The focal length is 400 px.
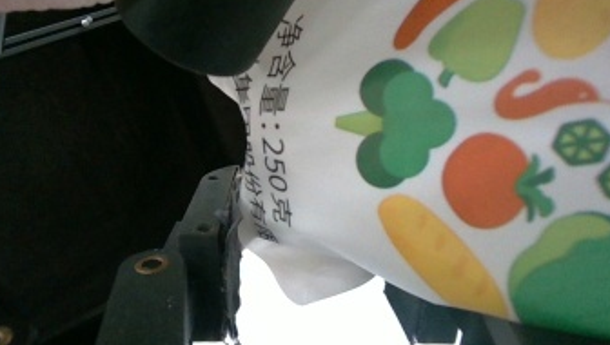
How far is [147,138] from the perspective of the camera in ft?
3.815

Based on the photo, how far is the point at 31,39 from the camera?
2.843ft

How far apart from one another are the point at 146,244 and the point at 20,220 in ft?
1.095

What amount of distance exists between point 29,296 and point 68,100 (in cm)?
50.6

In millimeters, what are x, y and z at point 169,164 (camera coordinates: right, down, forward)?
(-431, -26, 1224)

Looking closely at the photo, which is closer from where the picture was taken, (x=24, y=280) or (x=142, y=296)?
(x=142, y=296)

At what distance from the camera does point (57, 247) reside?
3.184ft

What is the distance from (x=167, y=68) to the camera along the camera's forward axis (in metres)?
1.234

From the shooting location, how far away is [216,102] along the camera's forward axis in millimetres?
1378

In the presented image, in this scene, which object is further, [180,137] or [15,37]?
[180,137]

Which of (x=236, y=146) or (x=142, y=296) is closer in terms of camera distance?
(x=142, y=296)

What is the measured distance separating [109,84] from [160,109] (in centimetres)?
17.2

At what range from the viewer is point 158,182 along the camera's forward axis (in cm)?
118.9

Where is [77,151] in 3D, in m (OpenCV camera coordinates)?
(-0.607, -0.056, 1.003)

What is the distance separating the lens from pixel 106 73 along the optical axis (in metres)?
1.073

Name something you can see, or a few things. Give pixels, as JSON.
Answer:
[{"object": "white pouch", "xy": [472, 111]}]

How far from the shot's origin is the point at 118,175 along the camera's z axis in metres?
1.091

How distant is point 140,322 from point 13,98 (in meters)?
1.084
